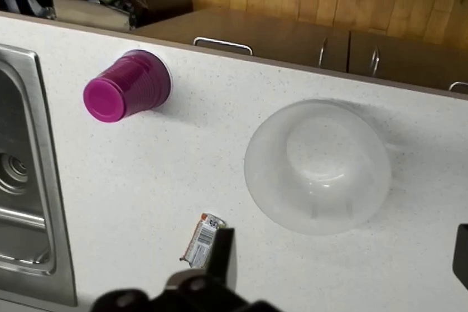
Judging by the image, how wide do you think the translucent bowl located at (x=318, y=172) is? roughly 194 mm
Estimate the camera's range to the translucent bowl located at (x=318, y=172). roughly 646 mm
